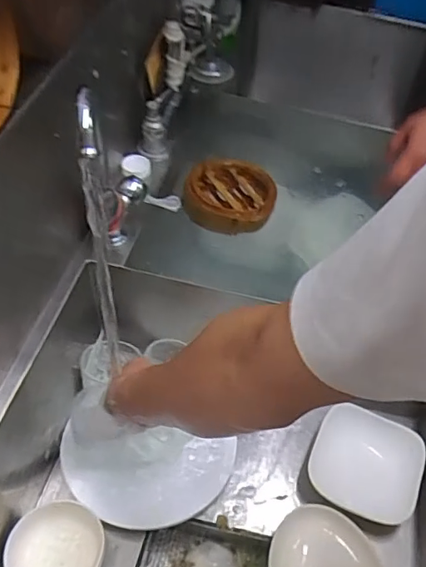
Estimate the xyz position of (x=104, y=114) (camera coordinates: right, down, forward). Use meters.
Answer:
(-0.151, -0.237, 0.766)

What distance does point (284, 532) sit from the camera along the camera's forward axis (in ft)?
2.057

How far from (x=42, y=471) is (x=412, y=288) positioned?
62.8 cm

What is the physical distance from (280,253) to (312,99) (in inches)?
31.63

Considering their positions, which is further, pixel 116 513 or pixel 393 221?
pixel 116 513

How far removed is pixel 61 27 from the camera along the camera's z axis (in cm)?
59.8

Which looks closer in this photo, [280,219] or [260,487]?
[260,487]

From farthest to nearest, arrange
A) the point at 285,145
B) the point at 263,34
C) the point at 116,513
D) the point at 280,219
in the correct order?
the point at 263,34 → the point at 285,145 → the point at 280,219 → the point at 116,513

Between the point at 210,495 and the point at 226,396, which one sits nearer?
the point at 226,396

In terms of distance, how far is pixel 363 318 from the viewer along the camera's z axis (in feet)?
0.796

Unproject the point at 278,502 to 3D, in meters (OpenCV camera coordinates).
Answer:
(0.089, 0.300, 0.678)

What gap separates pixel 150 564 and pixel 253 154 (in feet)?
2.336

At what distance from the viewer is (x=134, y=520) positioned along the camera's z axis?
0.632 m

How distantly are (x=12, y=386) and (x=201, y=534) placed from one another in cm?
33.5

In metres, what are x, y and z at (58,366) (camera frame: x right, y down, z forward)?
(-0.230, 0.126, 0.785)

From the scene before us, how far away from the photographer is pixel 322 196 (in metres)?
0.887

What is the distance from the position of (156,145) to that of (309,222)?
0.261 m

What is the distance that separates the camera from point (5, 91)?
1.561 ft

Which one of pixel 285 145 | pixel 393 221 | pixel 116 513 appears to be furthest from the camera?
pixel 285 145

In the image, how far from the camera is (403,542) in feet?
2.052

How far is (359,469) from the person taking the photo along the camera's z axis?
647 millimetres

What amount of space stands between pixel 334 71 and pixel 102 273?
1.072 m

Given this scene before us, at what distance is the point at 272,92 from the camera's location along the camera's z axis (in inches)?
54.30
